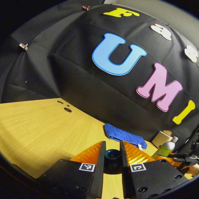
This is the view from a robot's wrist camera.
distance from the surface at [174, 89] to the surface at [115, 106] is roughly 0.536 meters
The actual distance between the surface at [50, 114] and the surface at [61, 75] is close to 0.363 meters.
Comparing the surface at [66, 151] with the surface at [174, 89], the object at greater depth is the surface at [174, 89].
